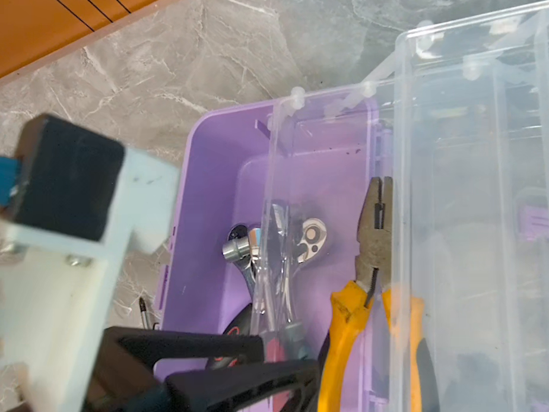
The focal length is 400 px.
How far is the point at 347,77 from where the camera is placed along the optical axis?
0.366 meters

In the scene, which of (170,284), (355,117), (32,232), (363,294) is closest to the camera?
(32,232)

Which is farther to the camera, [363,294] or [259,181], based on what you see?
[259,181]

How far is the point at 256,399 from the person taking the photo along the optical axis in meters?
0.146

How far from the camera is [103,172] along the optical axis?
0.392 feet

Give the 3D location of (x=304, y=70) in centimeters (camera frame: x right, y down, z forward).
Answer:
(2.9, -12.3, 39.0)

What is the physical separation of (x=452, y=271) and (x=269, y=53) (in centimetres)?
27.0

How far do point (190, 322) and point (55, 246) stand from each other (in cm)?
21.5

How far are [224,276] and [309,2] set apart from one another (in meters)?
0.272

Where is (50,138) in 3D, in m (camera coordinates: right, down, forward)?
(-0.061, -0.017, 0.111)

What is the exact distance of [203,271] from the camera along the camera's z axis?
0.329m

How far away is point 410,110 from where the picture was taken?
0.622 ft

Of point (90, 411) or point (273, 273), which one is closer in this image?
point (90, 411)

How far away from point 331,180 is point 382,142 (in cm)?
8.9

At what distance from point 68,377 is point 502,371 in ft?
0.810

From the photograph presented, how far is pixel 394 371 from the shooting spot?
186 mm

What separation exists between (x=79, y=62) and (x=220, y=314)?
0.425 metres

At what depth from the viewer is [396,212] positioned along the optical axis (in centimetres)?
17.4

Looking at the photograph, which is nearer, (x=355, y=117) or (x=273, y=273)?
(x=355, y=117)

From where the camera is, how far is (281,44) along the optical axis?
0.414m

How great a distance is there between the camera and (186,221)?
31.7 cm

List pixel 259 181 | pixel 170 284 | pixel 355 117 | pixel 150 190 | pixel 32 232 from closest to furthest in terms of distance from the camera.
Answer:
1. pixel 32 232
2. pixel 150 190
3. pixel 355 117
4. pixel 170 284
5. pixel 259 181

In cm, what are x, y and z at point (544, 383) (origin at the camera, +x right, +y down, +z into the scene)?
(16.4, 10.0, 23.5)
